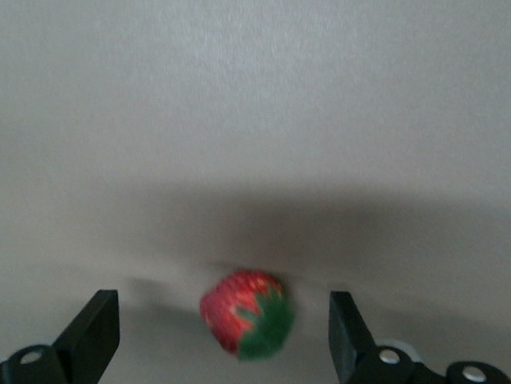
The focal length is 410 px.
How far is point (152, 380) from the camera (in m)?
0.174
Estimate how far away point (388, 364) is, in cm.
10.5
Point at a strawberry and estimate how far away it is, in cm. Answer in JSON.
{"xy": [248, 312], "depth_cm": 14.7}
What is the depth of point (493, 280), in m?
0.157
